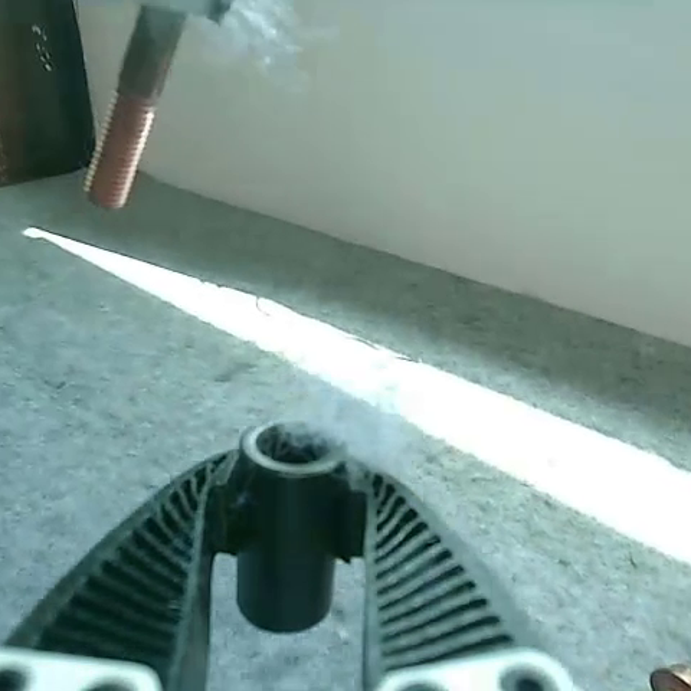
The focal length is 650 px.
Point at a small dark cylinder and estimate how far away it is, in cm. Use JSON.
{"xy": [287, 467], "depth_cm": 11.0}
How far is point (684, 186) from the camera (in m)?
0.405
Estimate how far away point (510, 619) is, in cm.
8.3
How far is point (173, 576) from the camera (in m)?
0.091
